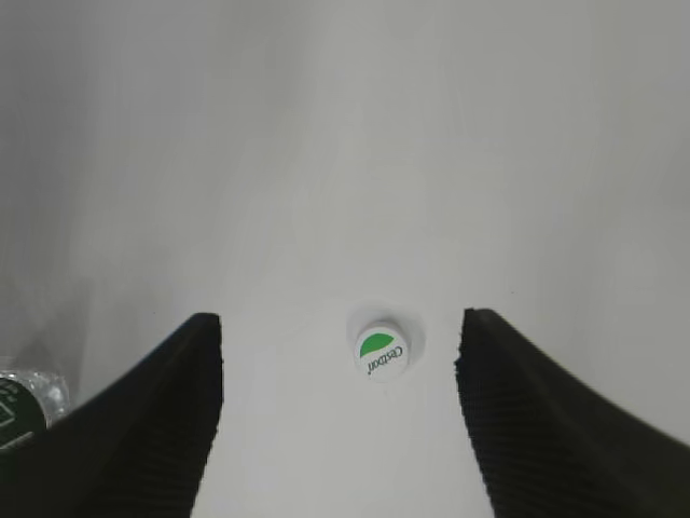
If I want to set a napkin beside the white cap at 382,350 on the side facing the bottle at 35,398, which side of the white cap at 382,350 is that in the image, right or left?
left
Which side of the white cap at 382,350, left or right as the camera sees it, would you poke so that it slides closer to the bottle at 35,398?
right
